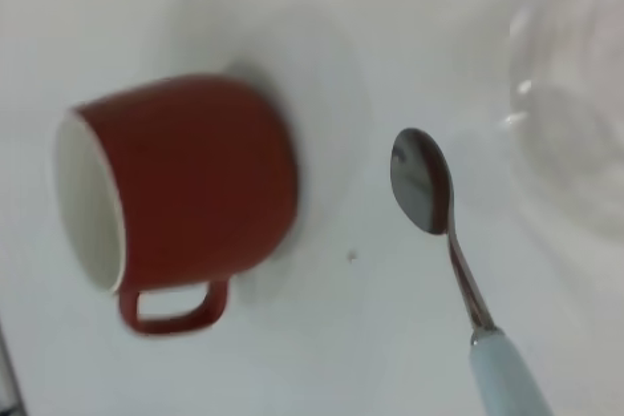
The red cup at (177, 168) is roughly 0.109 metres across.
From the look of it, the spoon at (518, 411) is 0.132 metres from the camera.
